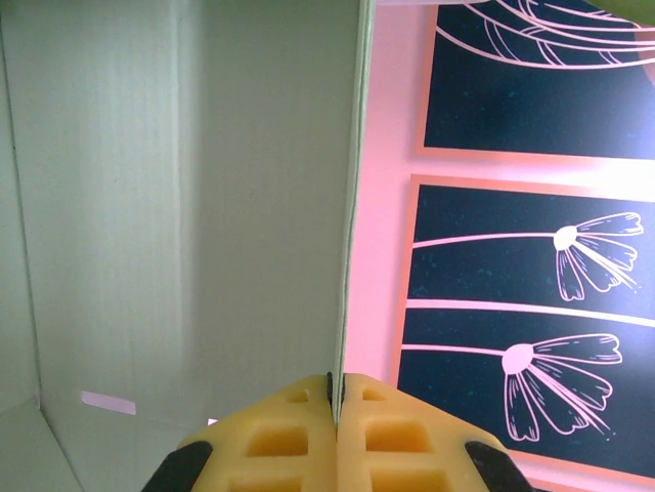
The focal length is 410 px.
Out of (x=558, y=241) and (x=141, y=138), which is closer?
(x=141, y=138)

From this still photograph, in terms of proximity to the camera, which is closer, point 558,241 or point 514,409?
point 558,241

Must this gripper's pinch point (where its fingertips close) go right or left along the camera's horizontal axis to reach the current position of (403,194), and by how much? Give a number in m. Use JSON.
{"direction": "right", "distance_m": 0.089}

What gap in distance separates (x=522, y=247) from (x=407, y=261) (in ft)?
0.426

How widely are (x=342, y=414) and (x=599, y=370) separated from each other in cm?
50.4

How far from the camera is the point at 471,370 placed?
48.7 centimetres

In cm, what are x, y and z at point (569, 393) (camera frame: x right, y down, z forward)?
(28.2, 16.6, 46.5)

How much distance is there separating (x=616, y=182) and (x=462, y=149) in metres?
0.166

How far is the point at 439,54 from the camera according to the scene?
1.489ft

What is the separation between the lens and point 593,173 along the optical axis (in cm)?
43.4

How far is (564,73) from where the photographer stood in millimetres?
430

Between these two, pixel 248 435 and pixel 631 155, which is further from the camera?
pixel 631 155

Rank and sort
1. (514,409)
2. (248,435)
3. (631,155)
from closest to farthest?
1. (248,435)
2. (631,155)
3. (514,409)

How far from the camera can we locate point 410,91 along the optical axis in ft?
1.523

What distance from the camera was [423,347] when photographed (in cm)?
49.6

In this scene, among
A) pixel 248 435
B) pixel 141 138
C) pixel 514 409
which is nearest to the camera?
pixel 248 435

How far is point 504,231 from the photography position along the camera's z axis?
461 millimetres

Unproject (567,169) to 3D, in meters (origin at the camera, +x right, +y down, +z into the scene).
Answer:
(0.263, -0.088, 0.440)

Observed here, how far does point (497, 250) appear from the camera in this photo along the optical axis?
0.465 metres

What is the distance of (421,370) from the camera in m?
0.500

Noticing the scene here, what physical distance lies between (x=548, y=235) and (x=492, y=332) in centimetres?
12.8

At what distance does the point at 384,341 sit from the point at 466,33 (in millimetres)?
369

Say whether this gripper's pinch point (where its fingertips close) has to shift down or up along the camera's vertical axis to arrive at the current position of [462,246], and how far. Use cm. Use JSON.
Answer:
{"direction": "up", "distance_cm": 3.9}

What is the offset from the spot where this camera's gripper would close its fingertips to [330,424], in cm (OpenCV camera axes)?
(-0.2, -0.5, -2.4)

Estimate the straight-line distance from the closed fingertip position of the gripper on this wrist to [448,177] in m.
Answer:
0.416

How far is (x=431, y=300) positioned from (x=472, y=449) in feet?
1.444

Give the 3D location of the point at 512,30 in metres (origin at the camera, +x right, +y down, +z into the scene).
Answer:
(0.201, -0.239, 0.436)
